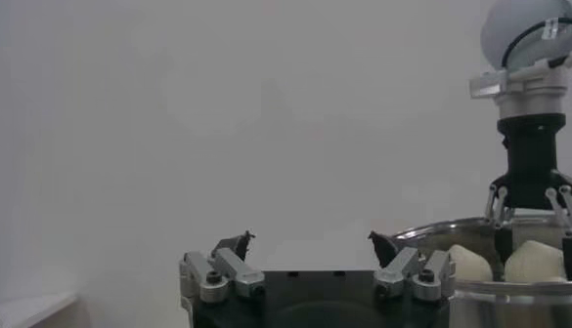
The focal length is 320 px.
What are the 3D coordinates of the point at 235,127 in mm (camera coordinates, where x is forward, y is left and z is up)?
(683, 106, 77)

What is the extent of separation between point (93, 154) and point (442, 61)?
0.776 meters

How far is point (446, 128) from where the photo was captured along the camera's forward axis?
2.355ft

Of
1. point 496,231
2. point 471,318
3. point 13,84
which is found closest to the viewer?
point 471,318

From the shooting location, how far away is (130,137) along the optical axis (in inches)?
26.71

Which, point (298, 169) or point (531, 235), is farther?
point (298, 169)

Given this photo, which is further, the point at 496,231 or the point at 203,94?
the point at 203,94

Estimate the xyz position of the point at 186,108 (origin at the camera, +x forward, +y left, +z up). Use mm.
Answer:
(678, 208, 115)

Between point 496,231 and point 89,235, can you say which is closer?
point 496,231

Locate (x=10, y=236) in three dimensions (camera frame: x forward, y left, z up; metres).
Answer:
(0.685, 0.582, -0.154)

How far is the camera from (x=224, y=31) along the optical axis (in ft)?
2.207

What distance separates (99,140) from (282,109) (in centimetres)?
38.7

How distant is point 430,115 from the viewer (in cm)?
71.1

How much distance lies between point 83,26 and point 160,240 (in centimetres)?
46.8

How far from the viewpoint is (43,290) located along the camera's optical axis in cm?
69.4

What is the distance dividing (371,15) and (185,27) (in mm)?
391

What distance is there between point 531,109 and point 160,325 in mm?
766

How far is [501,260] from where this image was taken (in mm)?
422

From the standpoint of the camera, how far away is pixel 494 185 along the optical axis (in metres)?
0.419

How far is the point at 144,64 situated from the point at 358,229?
1.881 feet

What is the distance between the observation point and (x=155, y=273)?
692 mm

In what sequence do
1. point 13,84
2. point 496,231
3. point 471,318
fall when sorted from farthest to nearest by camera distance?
point 13,84, point 496,231, point 471,318

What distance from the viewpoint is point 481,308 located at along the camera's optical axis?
26.8 centimetres
